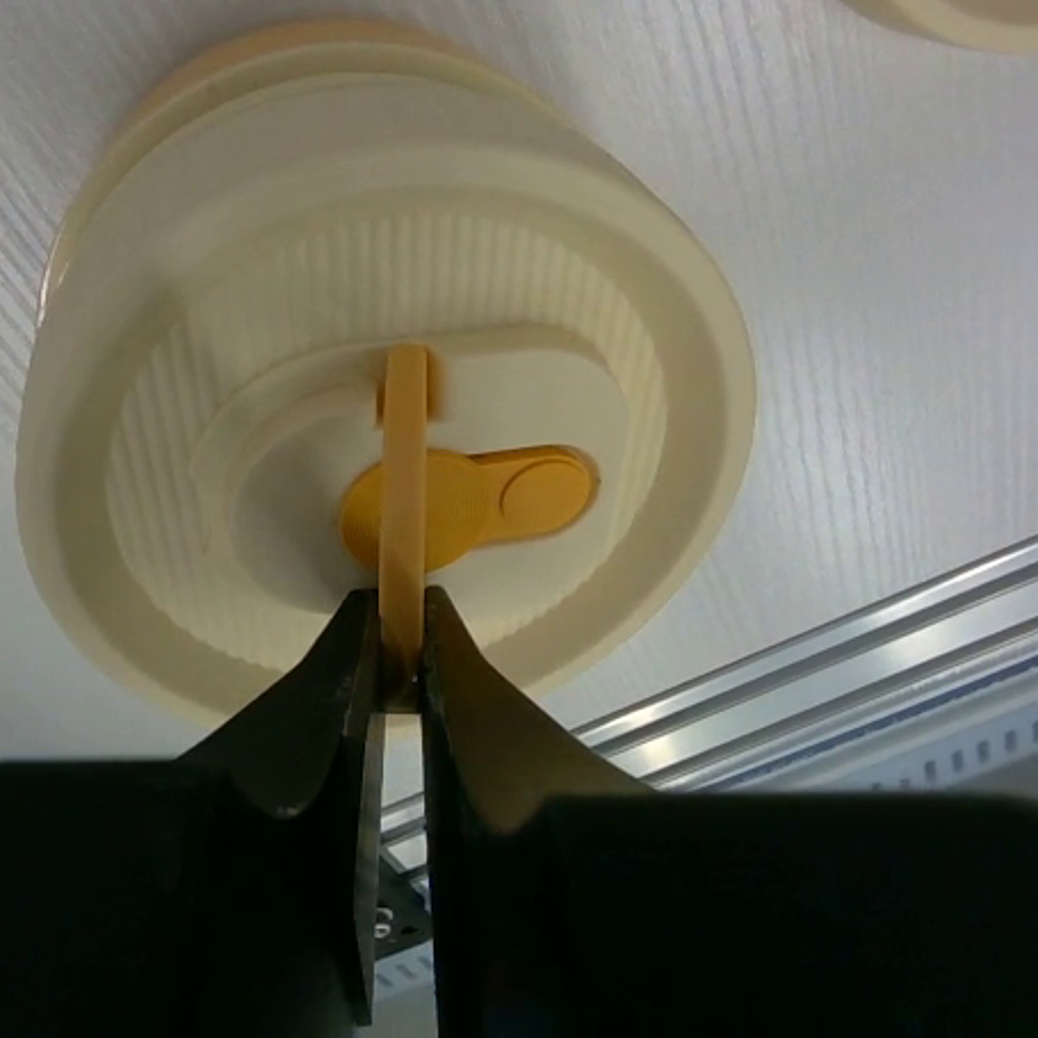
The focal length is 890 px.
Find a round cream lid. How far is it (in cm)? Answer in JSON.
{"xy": [336, 192], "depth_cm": 11.0}
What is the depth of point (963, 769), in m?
0.36
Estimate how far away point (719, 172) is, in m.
0.20
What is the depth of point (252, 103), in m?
0.12
